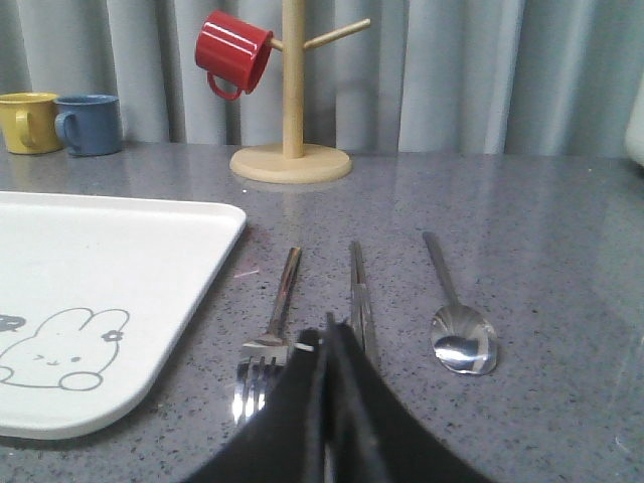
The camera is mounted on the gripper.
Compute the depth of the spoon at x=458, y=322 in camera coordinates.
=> Estimated at 300 mm.
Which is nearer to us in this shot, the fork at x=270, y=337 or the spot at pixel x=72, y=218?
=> The fork at x=270, y=337 is closer.
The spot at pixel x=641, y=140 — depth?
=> About 576 mm from the camera.
